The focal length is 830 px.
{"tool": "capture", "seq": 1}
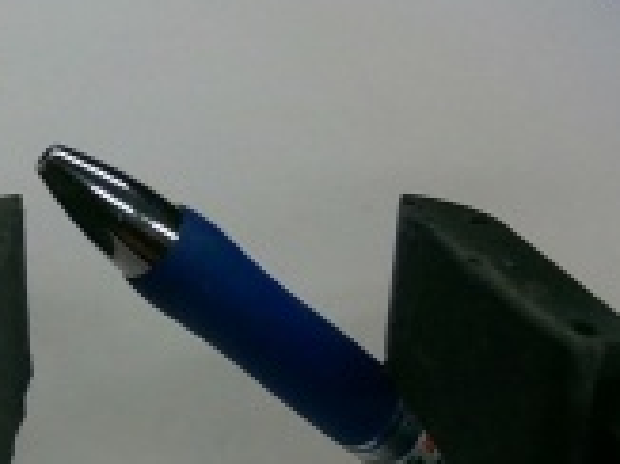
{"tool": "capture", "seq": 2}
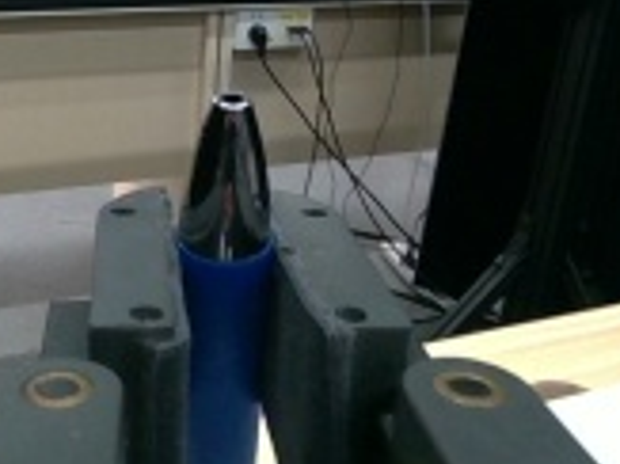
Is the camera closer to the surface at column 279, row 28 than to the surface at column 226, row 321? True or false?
False

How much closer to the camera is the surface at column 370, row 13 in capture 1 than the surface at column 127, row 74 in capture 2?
1.200 m

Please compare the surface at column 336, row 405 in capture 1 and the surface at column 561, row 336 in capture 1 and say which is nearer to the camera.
The surface at column 561, row 336 in capture 1

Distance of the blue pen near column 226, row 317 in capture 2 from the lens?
0.096 m

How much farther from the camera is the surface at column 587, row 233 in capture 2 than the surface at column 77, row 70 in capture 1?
1.287 m

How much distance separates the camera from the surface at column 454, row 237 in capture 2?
1.643 m

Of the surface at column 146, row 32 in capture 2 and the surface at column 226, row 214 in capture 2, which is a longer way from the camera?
The surface at column 146, row 32 in capture 2

